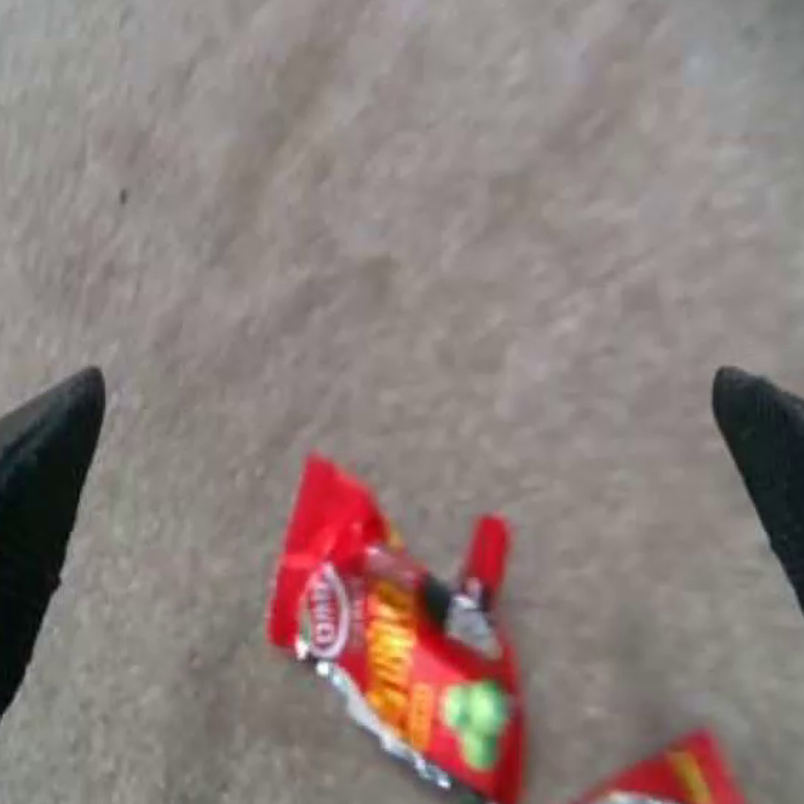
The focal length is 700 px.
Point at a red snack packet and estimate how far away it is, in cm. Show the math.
Position in the image: (414, 649)
Opposite edges: (272, 593), (516, 678)
Span in pixels = √((516 - 272)² + (678 - 593)²) = 258 px
Physical span ≈ 7.1 cm
Depth = focal length · physical span / span in pixels = 700 · 7.1 / 258 = 19.3 cm
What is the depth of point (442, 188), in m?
0.249
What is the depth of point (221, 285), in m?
0.244
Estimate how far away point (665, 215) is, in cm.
23.7
